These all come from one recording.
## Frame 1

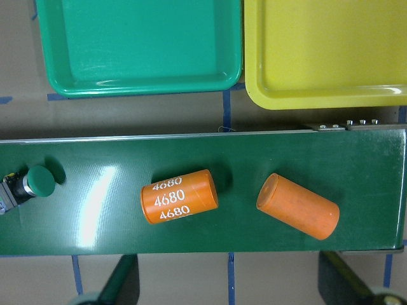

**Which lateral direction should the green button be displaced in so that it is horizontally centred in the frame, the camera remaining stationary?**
right

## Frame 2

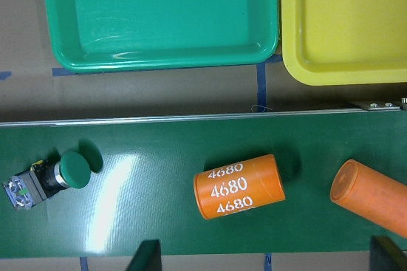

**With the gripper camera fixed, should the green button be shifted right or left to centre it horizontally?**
right

